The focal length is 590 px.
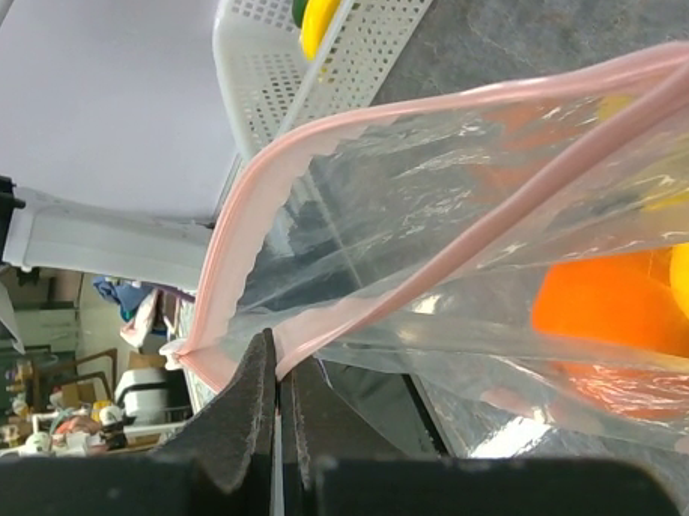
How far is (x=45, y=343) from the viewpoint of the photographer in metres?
4.327

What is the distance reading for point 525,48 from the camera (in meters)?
0.446

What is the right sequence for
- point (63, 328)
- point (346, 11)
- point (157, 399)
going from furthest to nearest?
1. point (63, 328)
2. point (157, 399)
3. point (346, 11)

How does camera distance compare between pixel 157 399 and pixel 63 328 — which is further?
pixel 63 328

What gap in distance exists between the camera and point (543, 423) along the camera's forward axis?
0.419 metres

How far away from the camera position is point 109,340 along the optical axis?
13.959 ft

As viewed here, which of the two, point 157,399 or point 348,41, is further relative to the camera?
point 157,399

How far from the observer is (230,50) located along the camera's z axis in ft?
2.309

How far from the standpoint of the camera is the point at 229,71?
0.685 metres

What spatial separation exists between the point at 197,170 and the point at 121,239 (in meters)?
0.407

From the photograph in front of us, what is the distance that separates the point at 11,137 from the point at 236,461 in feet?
2.608

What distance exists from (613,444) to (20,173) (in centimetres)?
76.3

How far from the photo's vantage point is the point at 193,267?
55.1cm

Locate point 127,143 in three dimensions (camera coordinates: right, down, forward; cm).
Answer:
(-30.6, -16.1, 80.4)

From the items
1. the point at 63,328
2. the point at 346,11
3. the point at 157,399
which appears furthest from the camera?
the point at 63,328

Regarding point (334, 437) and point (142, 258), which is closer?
point (334, 437)

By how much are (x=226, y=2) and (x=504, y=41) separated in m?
0.367

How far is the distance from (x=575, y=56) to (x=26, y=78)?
602mm

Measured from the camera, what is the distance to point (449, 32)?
0.514m

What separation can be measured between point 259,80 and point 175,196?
30.1cm

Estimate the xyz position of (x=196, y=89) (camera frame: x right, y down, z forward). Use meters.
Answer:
(-0.200, -0.227, 0.780)

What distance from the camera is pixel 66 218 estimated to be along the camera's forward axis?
1.564 ft

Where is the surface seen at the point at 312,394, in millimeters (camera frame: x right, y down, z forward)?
(-6, 23, 100)
